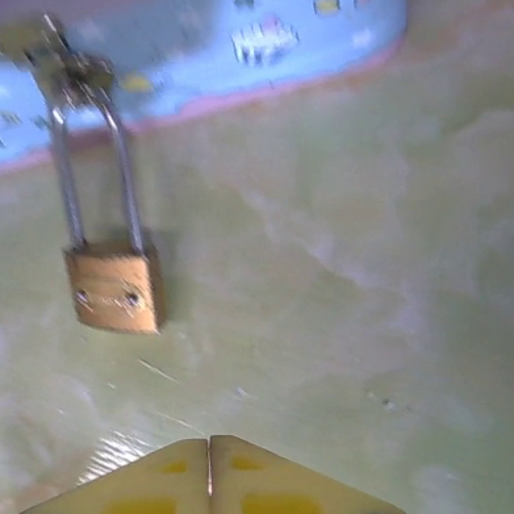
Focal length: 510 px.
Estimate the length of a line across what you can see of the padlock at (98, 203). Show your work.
Real size ≈ 8.8 cm
Opposite edges: (35, 20), (142, 331)
Apparent size = sqrt((142 - 35)^2 + (331 - 20)^2) = 329 px
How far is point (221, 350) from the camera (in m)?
0.156
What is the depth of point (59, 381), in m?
0.179
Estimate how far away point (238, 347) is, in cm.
15.4
